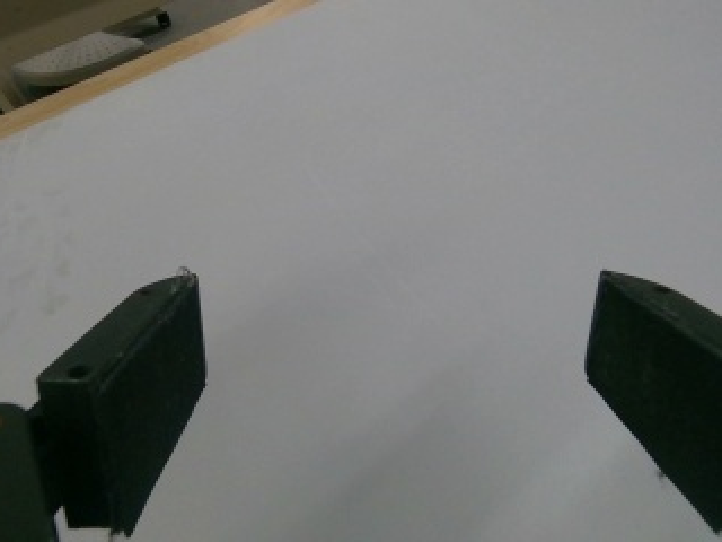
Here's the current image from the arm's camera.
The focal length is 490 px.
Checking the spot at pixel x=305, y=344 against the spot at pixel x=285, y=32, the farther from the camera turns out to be the spot at pixel x=285, y=32.
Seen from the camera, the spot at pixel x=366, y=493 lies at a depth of 153 millimetres.
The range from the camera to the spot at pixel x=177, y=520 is 154 millimetres.
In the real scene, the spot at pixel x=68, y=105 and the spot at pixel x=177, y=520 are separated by 362 millimetres, point to point.
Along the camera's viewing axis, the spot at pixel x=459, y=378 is 174 millimetres out.
